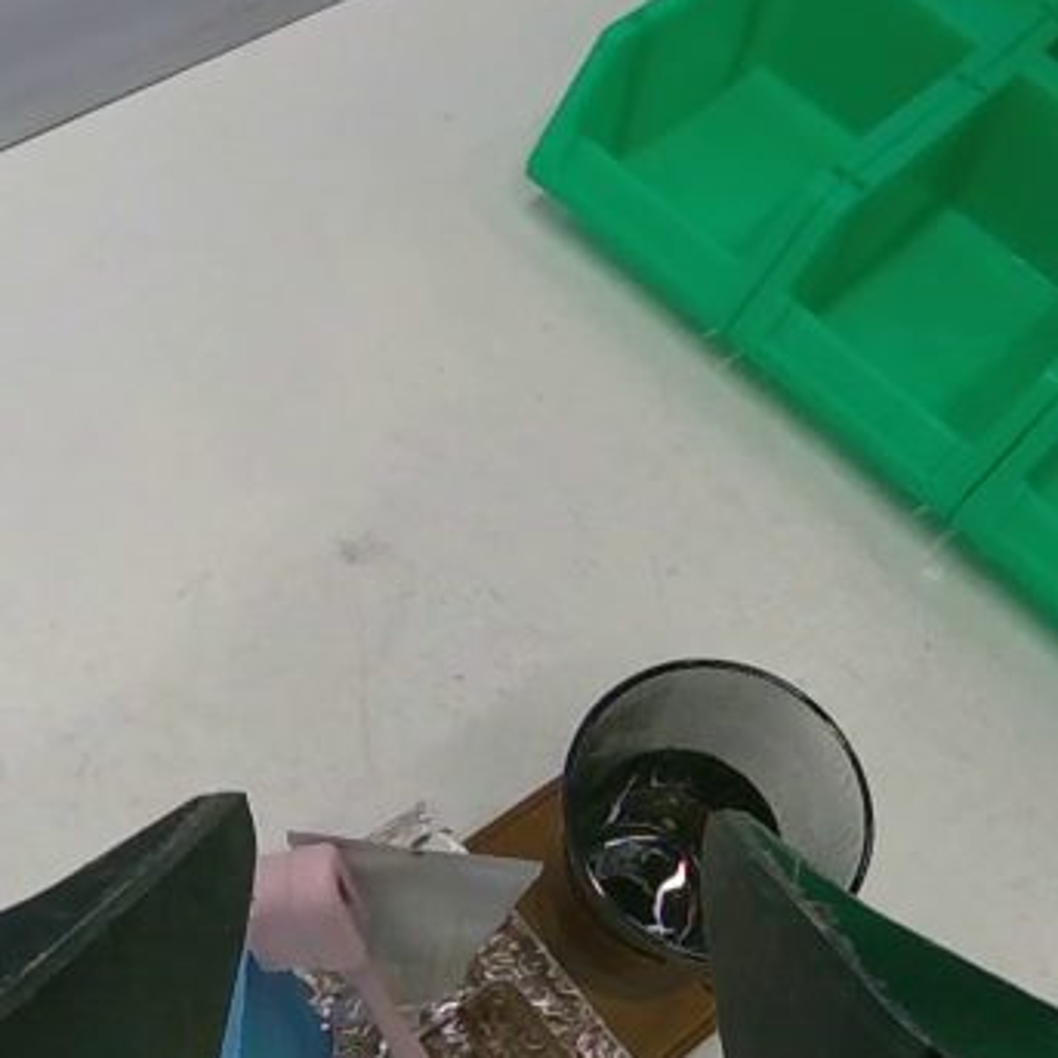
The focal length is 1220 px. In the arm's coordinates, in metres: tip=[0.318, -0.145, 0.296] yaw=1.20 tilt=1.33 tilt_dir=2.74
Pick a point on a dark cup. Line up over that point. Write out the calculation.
Dark cup: at (698, 738)
Where the gripper would land: (416, 1042)
Error right in the image ≈ 0.079 m
Error up in the image ≈ 0.093 m
Image right, in the arm's axes = (cos(yaw), sin(yaw)) = (cos(1.20), sin(1.20)) = (0.362, 0.932)
Image up, in the arm's axes = (-sin(yaw), cos(yaw)) = (-0.932, 0.362)
Move = error right × image right + error up × image up = 0.079 × (0.362, 0.932) + 0.093 × (-0.932, 0.362) = (-0.058, 0.107) m
Goal = tip + move = (0.318, -0.145) + (-0.058, 0.107) = (0.260, -0.038) m
Distance to move = √((-0.058)² + 0.107²) = 0.122 m
Lined up before the move (within 0.02 m)? 0.122 ≥ 0.02, so no
